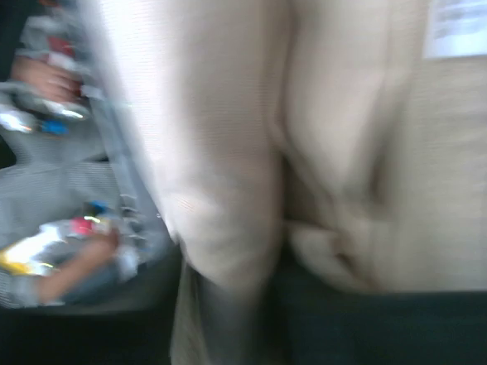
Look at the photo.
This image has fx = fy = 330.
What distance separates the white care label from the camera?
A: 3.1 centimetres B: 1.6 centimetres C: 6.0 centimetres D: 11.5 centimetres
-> C
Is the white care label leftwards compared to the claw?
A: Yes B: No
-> B
